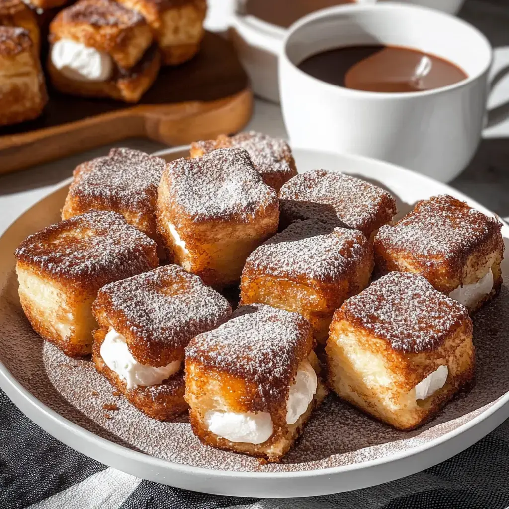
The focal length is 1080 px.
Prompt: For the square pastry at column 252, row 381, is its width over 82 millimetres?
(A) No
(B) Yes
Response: A

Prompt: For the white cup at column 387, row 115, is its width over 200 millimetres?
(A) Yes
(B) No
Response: B

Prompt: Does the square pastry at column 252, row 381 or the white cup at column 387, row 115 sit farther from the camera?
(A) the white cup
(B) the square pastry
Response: A

